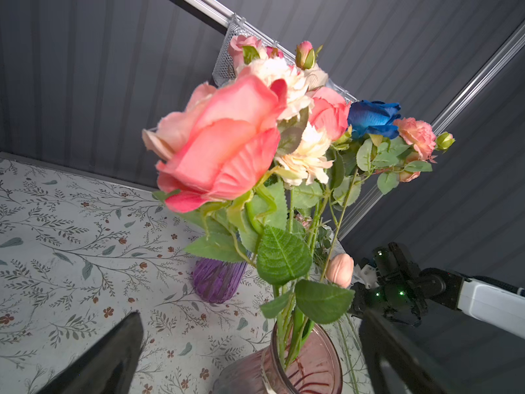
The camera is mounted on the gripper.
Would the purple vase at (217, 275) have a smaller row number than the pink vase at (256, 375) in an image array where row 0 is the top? Yes.
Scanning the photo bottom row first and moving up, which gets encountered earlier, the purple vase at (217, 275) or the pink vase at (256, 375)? The pink vase.
